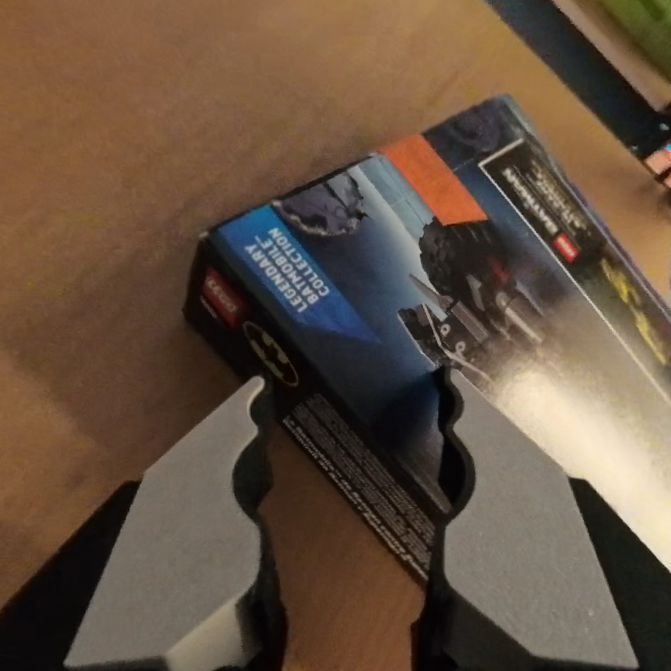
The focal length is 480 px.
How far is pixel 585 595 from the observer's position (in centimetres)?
6.2

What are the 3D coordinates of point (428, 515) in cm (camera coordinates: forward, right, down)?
(13.5, 2.9, 5.5)

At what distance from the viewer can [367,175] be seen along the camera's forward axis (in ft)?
0.603

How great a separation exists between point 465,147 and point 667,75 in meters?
0.486

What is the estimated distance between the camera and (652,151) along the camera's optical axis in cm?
52.3

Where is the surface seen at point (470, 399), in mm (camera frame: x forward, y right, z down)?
(114, 34, 17)

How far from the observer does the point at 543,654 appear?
0.177 ft

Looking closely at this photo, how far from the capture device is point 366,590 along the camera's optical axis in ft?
0.508

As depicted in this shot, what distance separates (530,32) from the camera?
53.2 centimetres

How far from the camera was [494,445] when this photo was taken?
0.317 feet

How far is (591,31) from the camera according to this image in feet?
1.677

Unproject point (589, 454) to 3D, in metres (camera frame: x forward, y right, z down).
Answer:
(0.163, 0.094, 0.045)

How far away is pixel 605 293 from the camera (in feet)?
0.704

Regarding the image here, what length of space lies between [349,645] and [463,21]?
0.400 m
